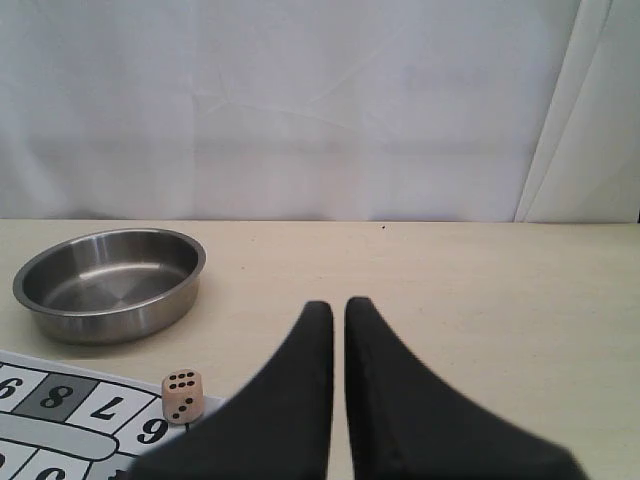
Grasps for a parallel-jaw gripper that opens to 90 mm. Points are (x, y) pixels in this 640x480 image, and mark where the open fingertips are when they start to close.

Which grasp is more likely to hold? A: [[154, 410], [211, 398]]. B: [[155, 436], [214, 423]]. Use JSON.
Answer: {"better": "A", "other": "slips"}

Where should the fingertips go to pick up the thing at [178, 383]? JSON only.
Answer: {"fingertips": [[147, 412], [217, 396]]}

